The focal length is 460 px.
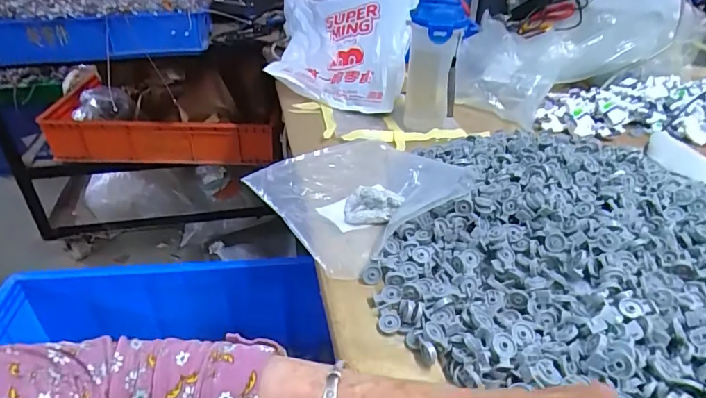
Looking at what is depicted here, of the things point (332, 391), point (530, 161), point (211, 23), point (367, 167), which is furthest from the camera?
point (211, 23)

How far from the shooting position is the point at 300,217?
531mm

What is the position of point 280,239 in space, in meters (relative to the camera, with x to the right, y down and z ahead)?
(-0.245, 0.139, 1.585)

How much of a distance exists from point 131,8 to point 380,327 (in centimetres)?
79.2

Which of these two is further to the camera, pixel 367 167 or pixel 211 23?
pixel 211 23

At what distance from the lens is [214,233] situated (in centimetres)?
153.9

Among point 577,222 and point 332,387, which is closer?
point 332,387

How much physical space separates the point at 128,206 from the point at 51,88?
1.914 feet

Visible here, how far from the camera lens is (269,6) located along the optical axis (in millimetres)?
1137

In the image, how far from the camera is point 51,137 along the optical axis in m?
1.24

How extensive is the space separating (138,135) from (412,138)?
81.6 centimetres

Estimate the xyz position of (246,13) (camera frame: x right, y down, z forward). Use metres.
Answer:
(-0.253, -0.439, 1.100)

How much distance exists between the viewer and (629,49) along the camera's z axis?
76.9 cm

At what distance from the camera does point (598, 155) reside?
0.57 meters

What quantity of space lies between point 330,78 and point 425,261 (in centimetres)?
45.4

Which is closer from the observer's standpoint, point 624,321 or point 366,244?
point 624,321

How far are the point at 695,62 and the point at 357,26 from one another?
69.6cm

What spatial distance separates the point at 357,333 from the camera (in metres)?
0.42

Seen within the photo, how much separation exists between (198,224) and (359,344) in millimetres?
1185

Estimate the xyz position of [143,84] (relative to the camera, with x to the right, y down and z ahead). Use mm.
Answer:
(-635, -347, 1413)

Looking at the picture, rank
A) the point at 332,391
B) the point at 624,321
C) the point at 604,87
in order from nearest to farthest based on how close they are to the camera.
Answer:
1. the point at 332,391
2. the point at 624,321
3. the point at 604,87

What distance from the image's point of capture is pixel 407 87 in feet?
2.62

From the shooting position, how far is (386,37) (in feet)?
2.42
